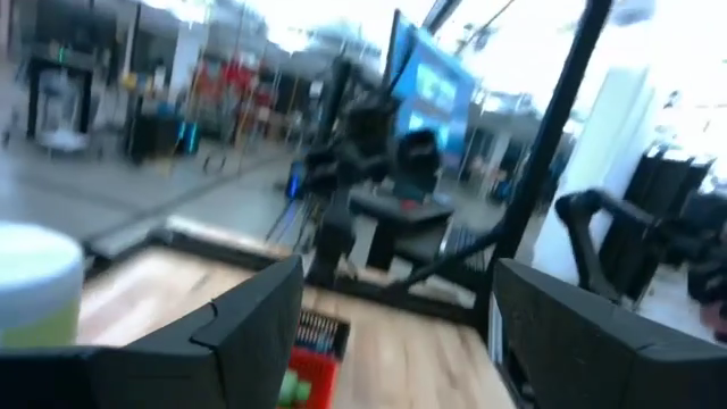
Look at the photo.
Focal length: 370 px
In the wrist view, the vertical jog that puts the tool tip in line with the red basket at (316, 368) is 27 cm down.
The side-to-side move that centers the gripper on the black basket at (322, 336) is 7 cm left.
The lateral shift required before the jaws line up with the red basket at (316, 368) is 7 cm left.
In the tool frame, the up-or-down offset from the tool line to the black basket at (322, 336) is 29 cm down.
In the gripper's forward direction, the gap from the tips to the red basket at (316, 368) measures 24 cm.
